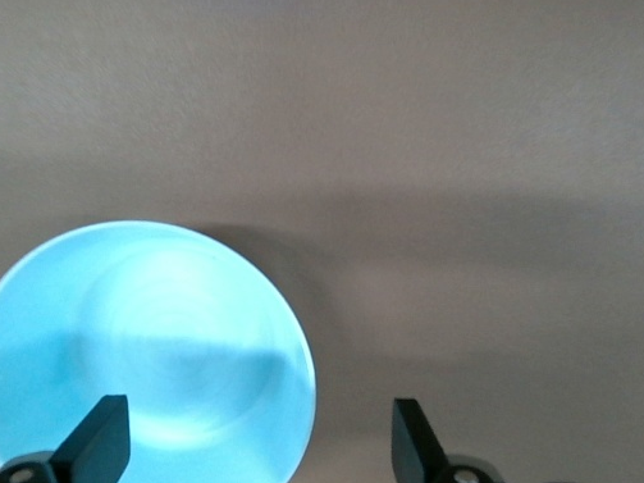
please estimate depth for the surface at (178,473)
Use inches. About 8.0 inches from the camera.
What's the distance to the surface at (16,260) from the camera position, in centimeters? Somewhere near 20.4 centimeters.
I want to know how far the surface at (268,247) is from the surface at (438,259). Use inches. The distance is about 2.8 inches.
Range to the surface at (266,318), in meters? Around 0.205 meters.
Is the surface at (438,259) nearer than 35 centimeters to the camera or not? Yep
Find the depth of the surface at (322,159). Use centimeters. 20.2 centimeters.
